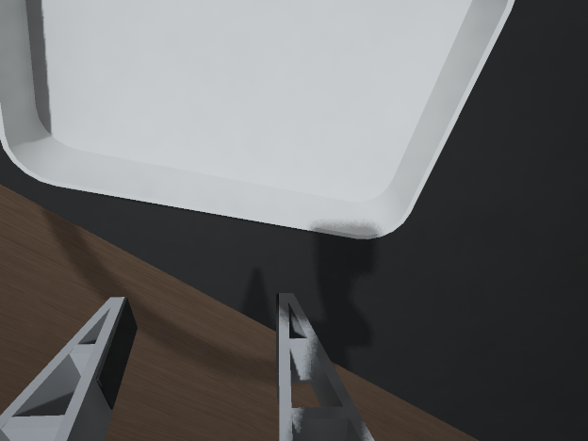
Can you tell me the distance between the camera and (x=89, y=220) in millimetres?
348

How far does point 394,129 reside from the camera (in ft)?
1.013

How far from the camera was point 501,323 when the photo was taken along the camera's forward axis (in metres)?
0.443

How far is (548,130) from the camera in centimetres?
31.7

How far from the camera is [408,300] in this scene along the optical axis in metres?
0.417

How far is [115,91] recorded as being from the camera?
0.285 meters

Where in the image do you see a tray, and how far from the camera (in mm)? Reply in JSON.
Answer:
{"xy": [241, 98], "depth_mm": 291}

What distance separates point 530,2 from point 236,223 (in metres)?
0.248

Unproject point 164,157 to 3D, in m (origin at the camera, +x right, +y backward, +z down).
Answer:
(-0.092, -0.315, -0.044)

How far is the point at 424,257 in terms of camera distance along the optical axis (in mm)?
386

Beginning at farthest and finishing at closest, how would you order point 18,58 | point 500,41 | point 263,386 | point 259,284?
point 263,386
point 259,284
point 500,41
point 18,58

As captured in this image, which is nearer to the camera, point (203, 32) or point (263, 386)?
point (203, 32)

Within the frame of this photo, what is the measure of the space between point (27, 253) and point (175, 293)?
463mm

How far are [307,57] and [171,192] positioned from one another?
0.124 m

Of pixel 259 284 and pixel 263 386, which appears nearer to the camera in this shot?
pixel 259 284

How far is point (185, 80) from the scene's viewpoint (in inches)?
11.13

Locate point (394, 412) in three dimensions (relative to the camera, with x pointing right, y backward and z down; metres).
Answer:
(0.452, -1.996, 0.864)

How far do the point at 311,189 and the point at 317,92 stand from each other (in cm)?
7.5
